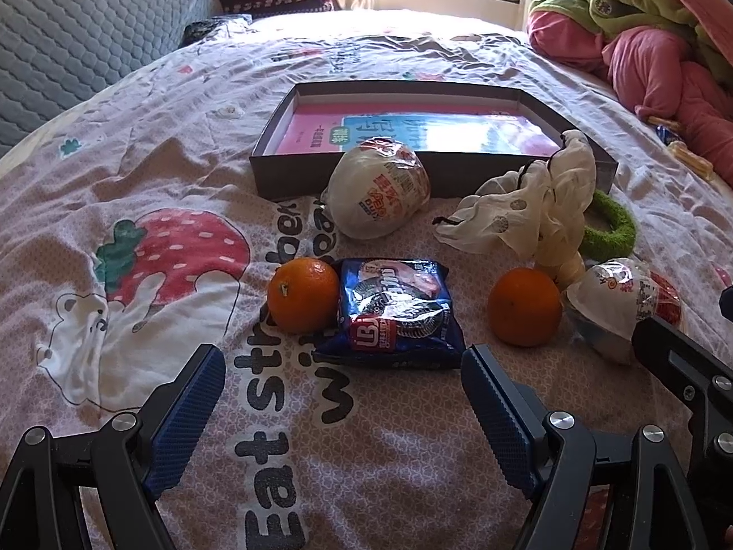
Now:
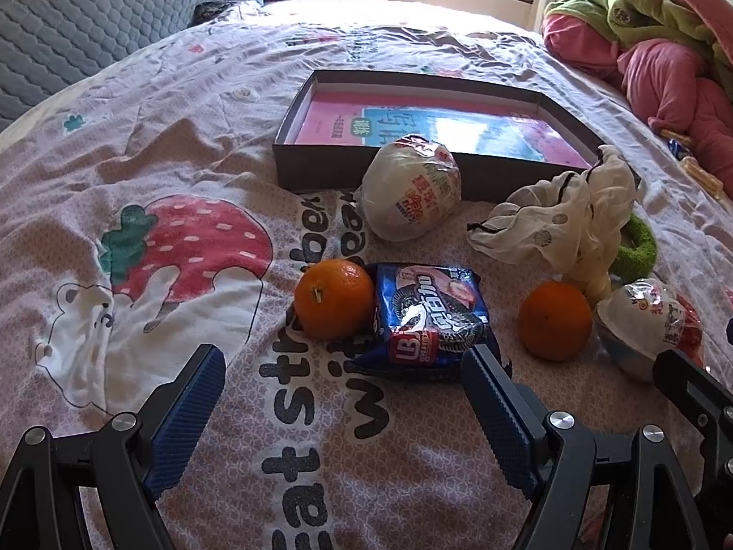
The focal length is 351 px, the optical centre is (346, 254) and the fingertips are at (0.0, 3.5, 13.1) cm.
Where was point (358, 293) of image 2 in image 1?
[322, 287]
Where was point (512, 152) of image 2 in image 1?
[488, 148]
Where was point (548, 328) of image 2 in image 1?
[515, 314]
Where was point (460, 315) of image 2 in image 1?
[421, 303]
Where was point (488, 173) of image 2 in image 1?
[461, 170]
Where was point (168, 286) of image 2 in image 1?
[155, 291]
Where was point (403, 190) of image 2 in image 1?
[365, 190]
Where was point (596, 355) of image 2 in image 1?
[572, 339]
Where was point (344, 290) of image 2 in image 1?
[309, 285]
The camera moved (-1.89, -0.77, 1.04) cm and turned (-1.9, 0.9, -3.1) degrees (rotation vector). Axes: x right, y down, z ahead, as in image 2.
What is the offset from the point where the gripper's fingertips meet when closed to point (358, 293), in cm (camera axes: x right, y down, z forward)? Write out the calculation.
Match in image 1: (322, 287)
Lens distortion: small
With the camera's turn undone = (322, 287) rotated by (1.9, -0.9, 3.1) degrees = (315, 274)
Parallax in x = 315 - 358 = -43 px
Pixels from centre = 315 - 346 = -31 px
Depth = (focal length × move right - pixels from centre × move ahead) / parallax = (351 × (-1.89) - (-31) × 1.04) / (-43) = (-663.39 - (-32.24)) / (-43) = -631.15 / (-43) = 14.7 cm
Right of the camera = (x - centre x) × depth / focal length = (358 - 346) × 14.7 / 351 = 0.5 cm
Down from the camera = (y - centre y) × depth / focal length = (293 - 254) × 14.7 / 351 = 1.6 cm
Offset = (right, down, depth) - fingertips = (0.5, 1.6, 14.7) - (0.0, 3.5, 13.1) = (0.5, -1.9, 1.6) cm
Would closing now pinch that exact spot? no
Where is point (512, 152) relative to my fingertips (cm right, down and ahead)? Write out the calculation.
Match in image 1: (488, 148)
Lens distortion: too large to triangulate
Depth ≈ 29.0 cm
Right of the camera ≈ 15.5 cm
Down from the camera ≈ -9.5 cm
Offset = (right, down, depth) - fingertips = (15.5, -9.5, 29.0) - (0.0, 3.5, 13.1) = (15.5, -13.0, 15.9) cm
Would closing now pinch that exact spot? no
